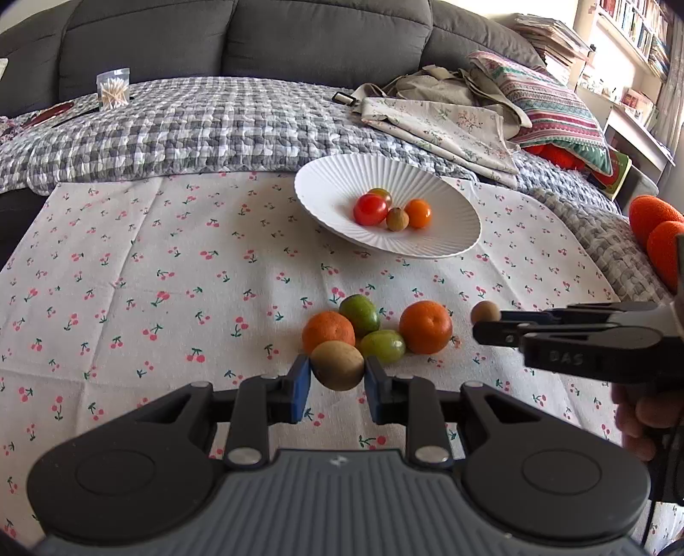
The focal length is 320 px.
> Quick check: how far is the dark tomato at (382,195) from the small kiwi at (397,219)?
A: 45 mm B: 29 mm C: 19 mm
A
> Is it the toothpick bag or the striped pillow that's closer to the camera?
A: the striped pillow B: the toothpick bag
B
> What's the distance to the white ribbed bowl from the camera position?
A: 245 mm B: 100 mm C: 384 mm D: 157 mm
C
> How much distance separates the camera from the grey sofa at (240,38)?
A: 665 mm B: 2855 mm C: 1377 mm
A
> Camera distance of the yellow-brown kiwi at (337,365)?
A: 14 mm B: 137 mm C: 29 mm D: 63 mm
B
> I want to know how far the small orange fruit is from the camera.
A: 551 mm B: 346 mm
B
